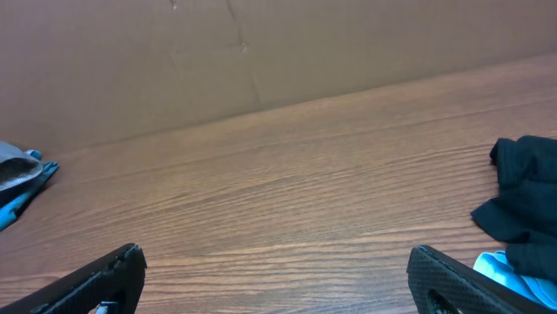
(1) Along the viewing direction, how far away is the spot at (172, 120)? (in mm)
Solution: 661 mm.
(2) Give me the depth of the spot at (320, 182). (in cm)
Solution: 38.5 cm.
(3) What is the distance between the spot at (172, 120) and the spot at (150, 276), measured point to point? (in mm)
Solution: 417 mm.
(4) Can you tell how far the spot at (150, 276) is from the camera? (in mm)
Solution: 320 mm.
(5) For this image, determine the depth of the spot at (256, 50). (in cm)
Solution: 57.0 cm.
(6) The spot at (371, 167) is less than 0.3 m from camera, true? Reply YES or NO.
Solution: NO.
